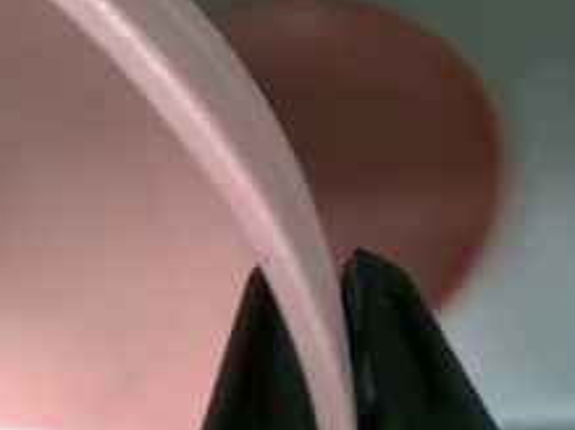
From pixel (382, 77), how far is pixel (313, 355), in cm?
22.2cm
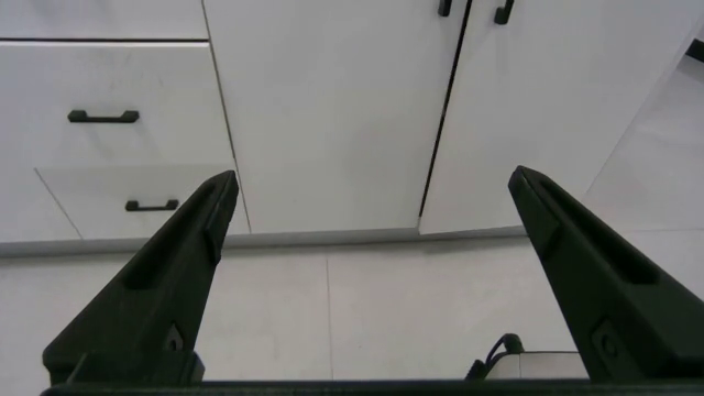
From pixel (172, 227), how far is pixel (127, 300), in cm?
2.5cm
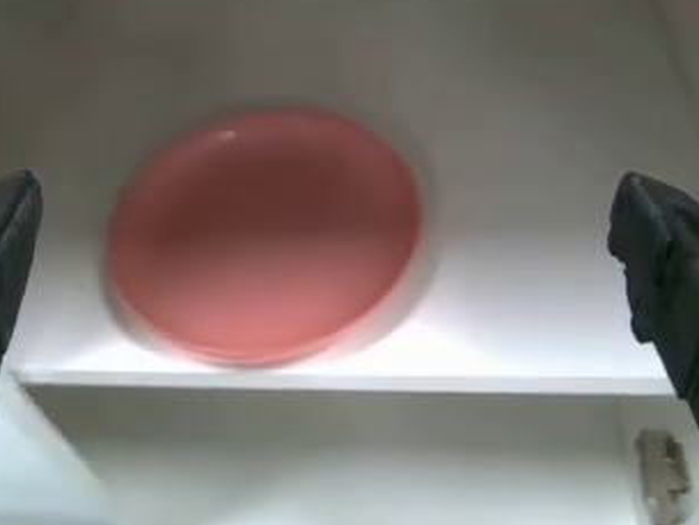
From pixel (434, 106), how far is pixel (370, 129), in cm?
4.2cm
